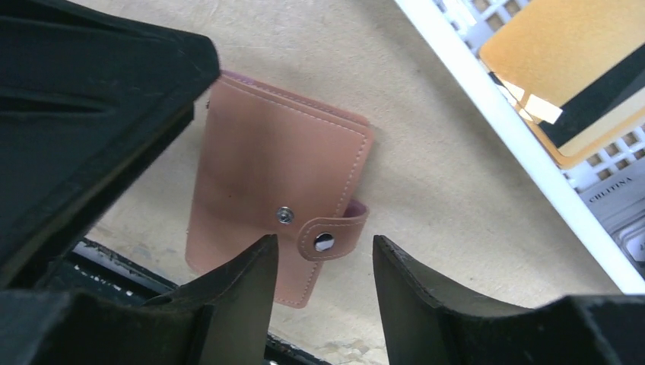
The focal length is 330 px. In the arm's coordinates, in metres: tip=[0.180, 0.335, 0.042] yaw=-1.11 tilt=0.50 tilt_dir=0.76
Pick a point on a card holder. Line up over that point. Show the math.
Card holder: pixel (285, 144)
Where the gripper would land: (326, 240)
Offset right in the image ≈ -0.019 m
Offset up in the image ≈ 0.043 m
Image right, in the arm's axes = (cos(yaw), sin(yaw)) = (cos(-1.11), sin(-1.11)) = (0.445, -0.896)
Image up, in the arm's axes = (-sin(yaw), cos(yaw)) = (0.896, 0.445)
Move = offset right × image right + offset up × image up = -0.019 × (0.445, -0.896) + 0.043 × (0.896, 0.445) = (0.030, 0.036) m
New position = tip + move = (0.180, 0.335) + (0.030, 0.036) = (0.210, 0.371) m
Distance to move = √(0.030² + 0.036²) = 0.047 m
Already lined up (within 0.02 m)? 0.047 ≥ 0.02, so no
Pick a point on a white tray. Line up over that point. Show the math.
White tray: pixel (446, 37)
Where the gripper would land: (326, 240)
Offset right in the image ≈ 0.041 m
Offset up in the image ≈ 0.083 m
Image right, in the arm's axes = (cos(yaw), sin(yaw)) = (cos(-1.11), sin(-1.11)) = (0.445, -0.896)
Image up, in the arm's axes = (-sin(yaw), cos(yaw)) = (0.896, 0.445)
Move = offset right × image right + offset up × image up = 0.041 × (0.445, -0.896) + 0.083 × (0.896, 0.445) = (0.093, 0.000) m
New position = tip + move = (0.180, 0.335) + (0.093, 0.000) = (0.273, 0.335) m
Distance to move = √(0.093² + 0.000²) = 0.093 m
Already lined up (within 0.02 m)? 0.093 ≥ 0.02, so no
